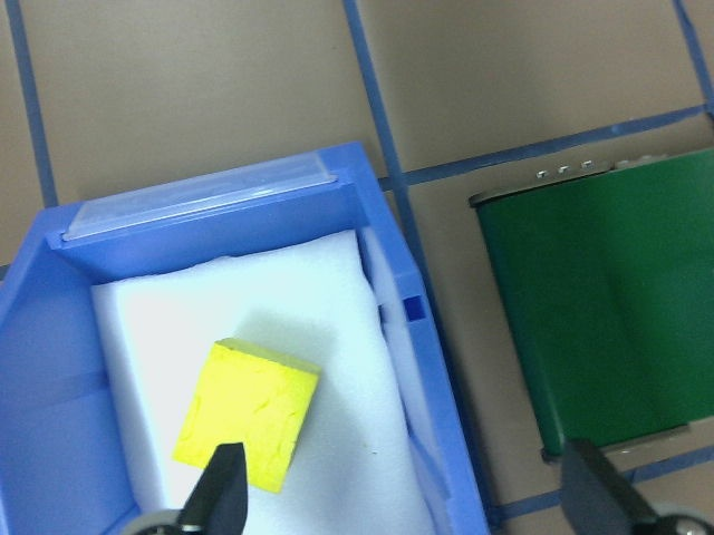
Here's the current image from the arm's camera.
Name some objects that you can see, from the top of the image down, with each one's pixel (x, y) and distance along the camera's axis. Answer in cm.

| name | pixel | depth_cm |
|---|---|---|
| green box | [606, 281] | 29.1 |
| yellow sponge block | [257, 397] | 25.8 |
| blue plastic bin | [63, 467] | 25.2 |
| white foam sheet | [351, 470] | 31.5 |

